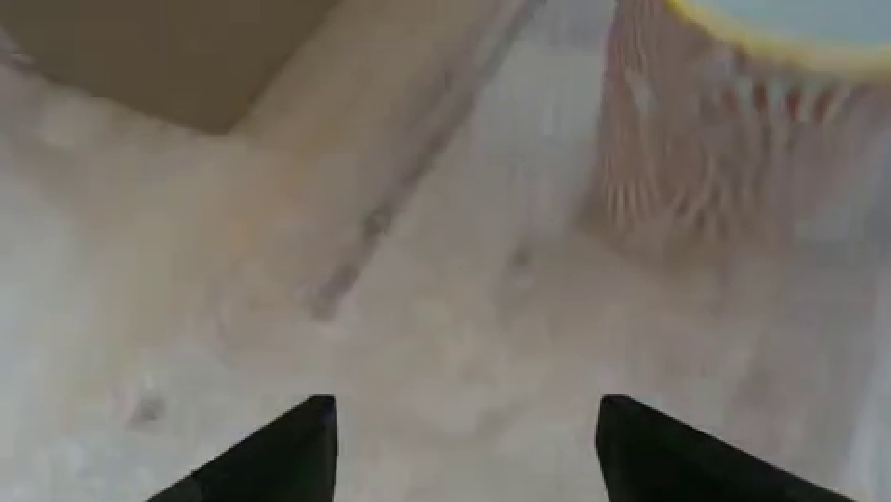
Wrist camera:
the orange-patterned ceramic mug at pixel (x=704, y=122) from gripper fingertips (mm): 103
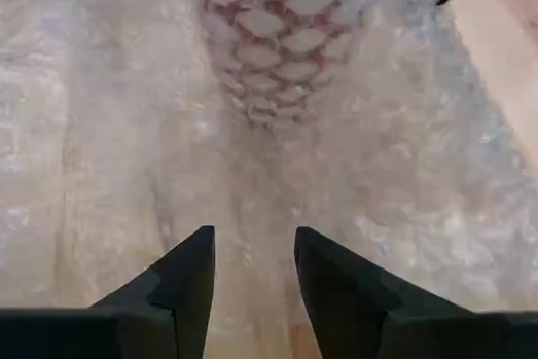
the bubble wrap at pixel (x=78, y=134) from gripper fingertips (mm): 165
